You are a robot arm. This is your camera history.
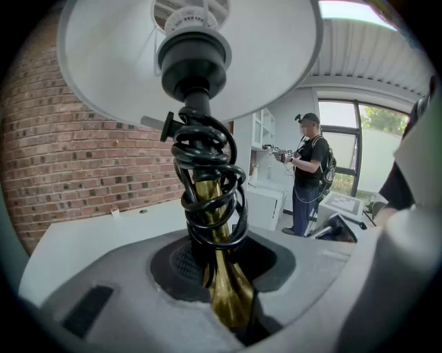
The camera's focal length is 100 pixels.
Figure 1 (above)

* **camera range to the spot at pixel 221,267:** 0.069m.
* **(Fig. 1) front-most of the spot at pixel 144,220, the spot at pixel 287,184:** The spot at pixel 144,220.
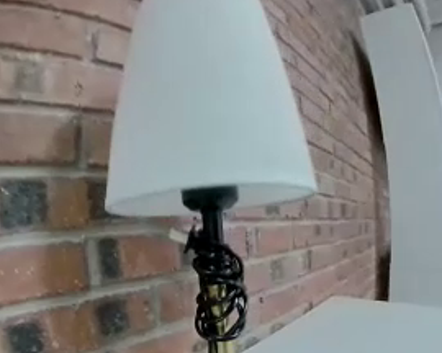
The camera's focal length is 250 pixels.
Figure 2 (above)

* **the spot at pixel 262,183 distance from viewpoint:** 0.135m.
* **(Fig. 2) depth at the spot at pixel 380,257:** 0.962m.
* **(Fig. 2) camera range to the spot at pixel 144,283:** 0.240m.
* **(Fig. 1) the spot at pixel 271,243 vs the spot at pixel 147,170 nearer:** The spot at pixel 271,243.
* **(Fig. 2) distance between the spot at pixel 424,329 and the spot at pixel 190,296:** 0.407m.
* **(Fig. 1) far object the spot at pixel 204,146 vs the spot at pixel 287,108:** The spot at pixel 287,108.
